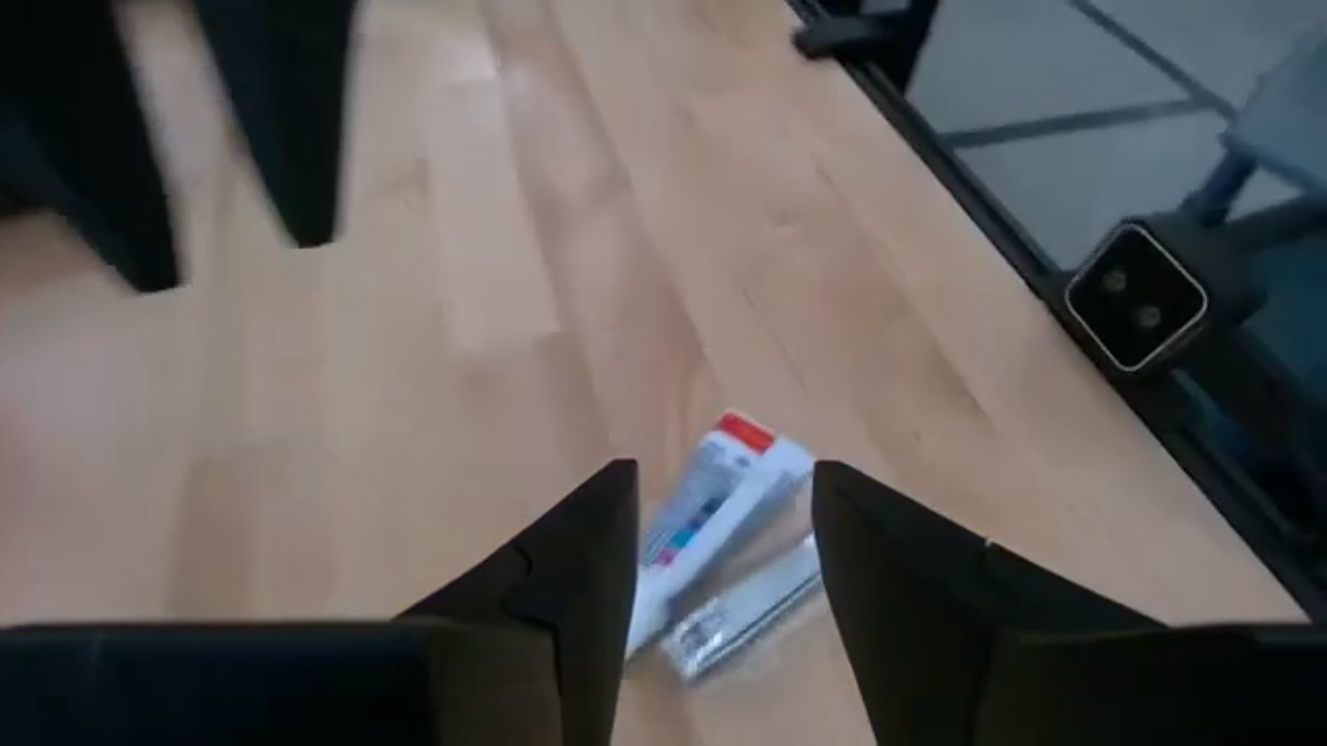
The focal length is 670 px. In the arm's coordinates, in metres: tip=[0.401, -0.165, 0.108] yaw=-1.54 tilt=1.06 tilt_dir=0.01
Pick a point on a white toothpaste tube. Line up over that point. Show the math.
White toothpaste tube: at (749, 469)
Spot straight below the gripper: (692, 692)
Error right in the picture ≈ 0.019 m
Error up in the picture ≈ 0.065 m
Picture right, in the arm's axes = (cos(yaw), sin(yaw)) = (cos(-1.54), sin(-1.54)) = (0.031, -1.000)
Picture up, in the arm's axes = (-sin(yaw), cos(yaw)) = (1.000, 0.031)
Move = error right × picture right + error up × picture up = 0.019 × (0.031, -1.000) + 0.065 × (1.000, 0.031) = (0.066, -0.017) m
Goal = tip + move = (0.401, -0.165) + (0.066, -0.017) = (0.467, -0.182) m
Length of the move = √(0.066² + (-0.017)²) = 0.068 m
Lined up before moving (within 0.02 m)? 0.068 ≥ 0.02, so no
